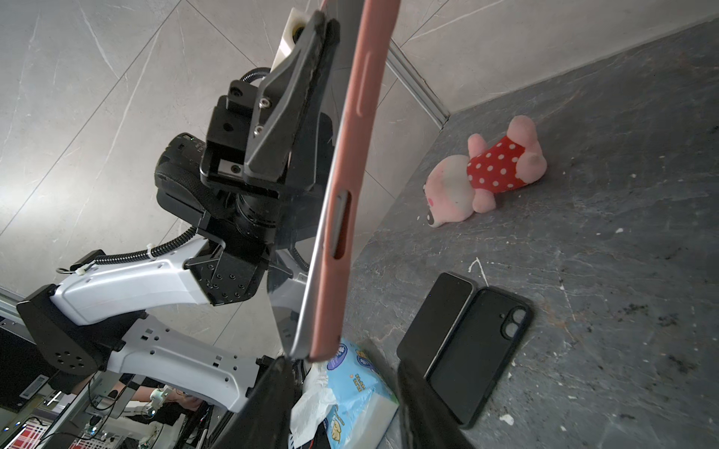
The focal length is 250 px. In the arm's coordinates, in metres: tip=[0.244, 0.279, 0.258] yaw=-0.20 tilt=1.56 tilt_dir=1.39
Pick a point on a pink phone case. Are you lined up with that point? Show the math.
Pink phone case: pixel (352, 148)
Going straight down, the gripper lands at: (348, 368)
Gap right in the picture ≈ 0.054 m
Gap up in the picture ≈ 0.021 m
Picture right, in the arm's axes = (cos(yaw), sin(yaw)) = (cos(-0.20), sin(-0.20)) = (0.980, -0.199)
Picture up, in the arm's axes = (-sin(yaw), cos(yaw)) = (0.199, 0.980)
Move = gap right × picture right + gap up × picture up = 0.054 × (0.980, -0.199) + 0.021 × (0.199, 0.980) = (0.057, 0.010) m
Target = tip + move = (0.244, 0.279) + (0.057, 0.010) = (0.301, 0.289) m
Distance to move = √(0.057² + 0.010²) = 0.058 m
Lined up (within 0.02 m)? 0.058 ≥ 0.02, so no
